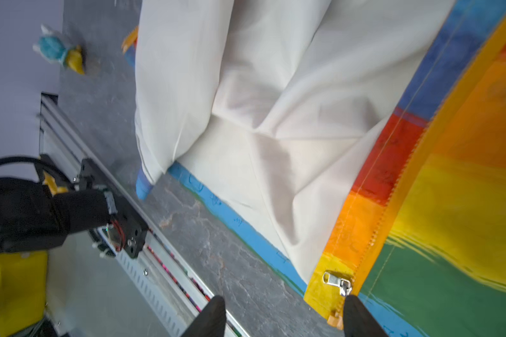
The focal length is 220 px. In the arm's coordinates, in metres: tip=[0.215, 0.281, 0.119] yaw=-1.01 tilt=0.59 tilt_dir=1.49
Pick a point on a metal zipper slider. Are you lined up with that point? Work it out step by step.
Metal zipper slider: pixel (332, 280)
Where the gripper would land: (333, 239)
Gap right in the image ≈ 0.000 m
Gap up in the image ≈ -0.032 m
Image right, in the arm's axes = (cos(yaw), sin(yaw)) = (cos(-1.01), sin(-1.01)) = (0.532, -0.847)
Image up, in the arm's axes = (-sin(yaw), cos(yaw)) = (0.847, 0.532)
Move = gap right × image right + gap up × image up = 0.000 × (0.532, -0.847) + (-0.032) × (0.847, 0.532) = (-0.027, -0.017) m
Goal = tip + move = (0.215, 0.281) + (-0.027, -0.017) = (0.188, 0.264) m
Length of the move = √((-0.027)² + (-0.017)²) = 0.032 m
Lined up (within 0.02 m)? 0.032 ≥ 0.02, so no
